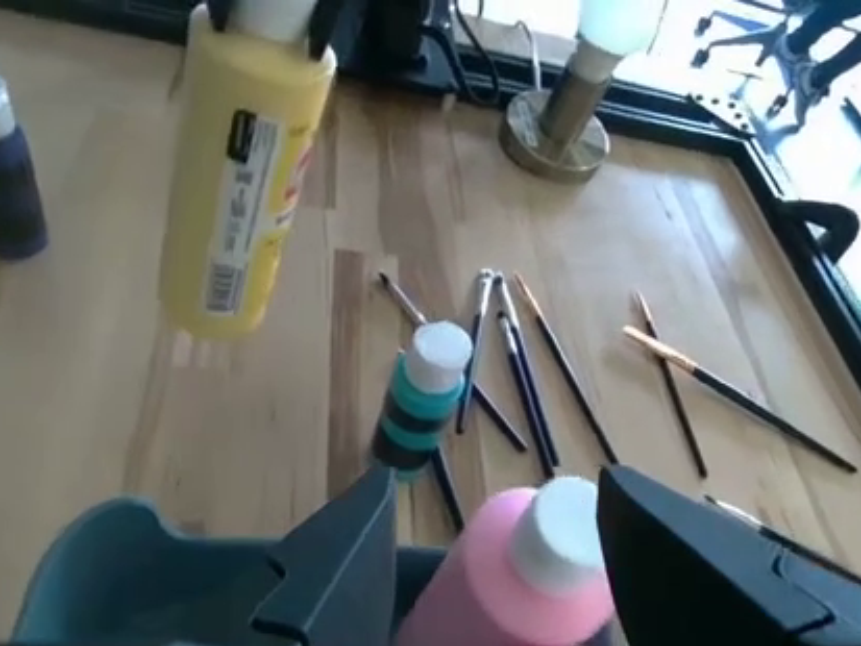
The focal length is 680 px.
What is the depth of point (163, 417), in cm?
35.2
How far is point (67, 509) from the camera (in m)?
0.311
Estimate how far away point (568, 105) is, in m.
0.557
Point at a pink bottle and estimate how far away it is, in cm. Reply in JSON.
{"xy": [511, 603], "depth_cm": 19.0}
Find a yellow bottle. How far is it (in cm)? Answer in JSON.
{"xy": [257, 73], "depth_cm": 21.9}
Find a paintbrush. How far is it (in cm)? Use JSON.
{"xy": [720, 386], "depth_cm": 47.2}
